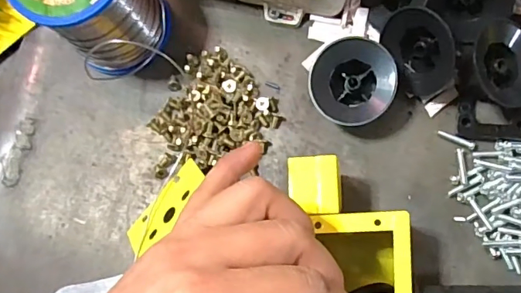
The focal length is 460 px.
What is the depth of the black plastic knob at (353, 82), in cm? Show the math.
Edges: (353, 36), (353, 127)
Real size ≈ 5.4 cm
Apparent size = 127 − 36 = 91 px
Distance from the camera = focal length × real size / apparent size = 460 × 5.4 / 91 = 27.3 cm
